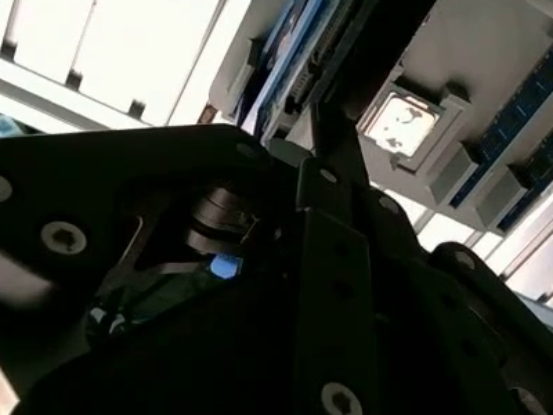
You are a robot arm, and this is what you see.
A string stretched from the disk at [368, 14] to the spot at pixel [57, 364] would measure 115mm.
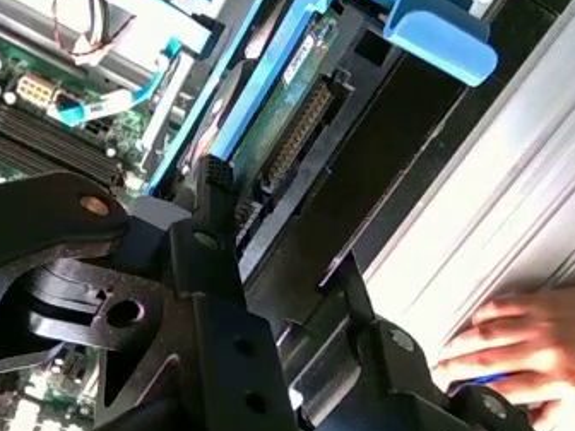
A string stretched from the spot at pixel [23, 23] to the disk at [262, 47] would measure 268mm.
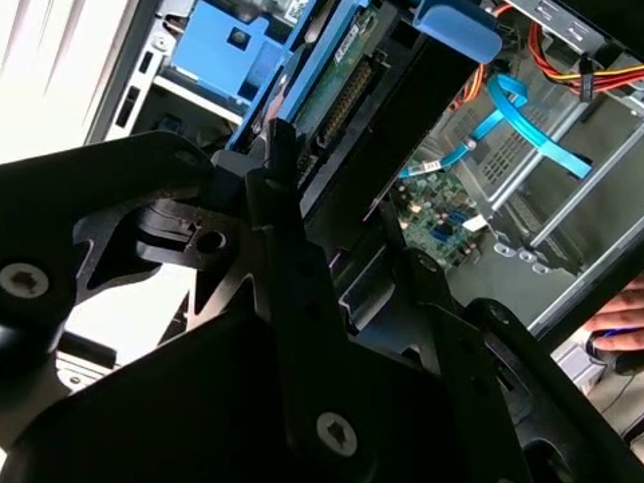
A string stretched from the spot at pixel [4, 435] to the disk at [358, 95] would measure 105mm.
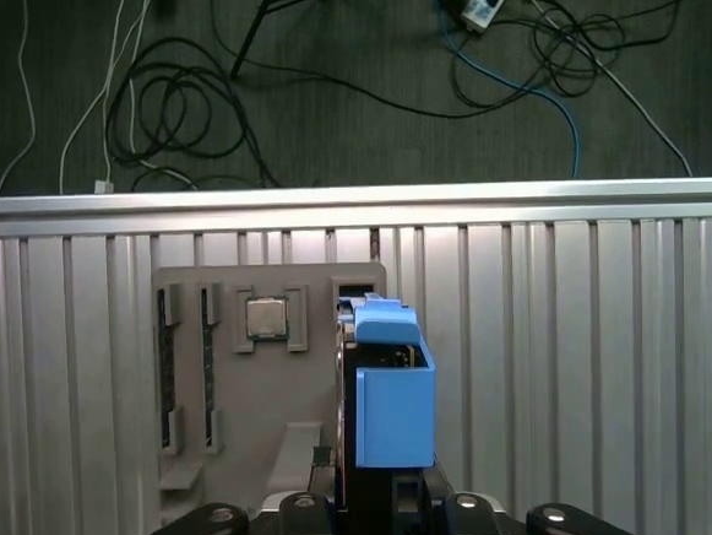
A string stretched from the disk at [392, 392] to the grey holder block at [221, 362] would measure 344mm.
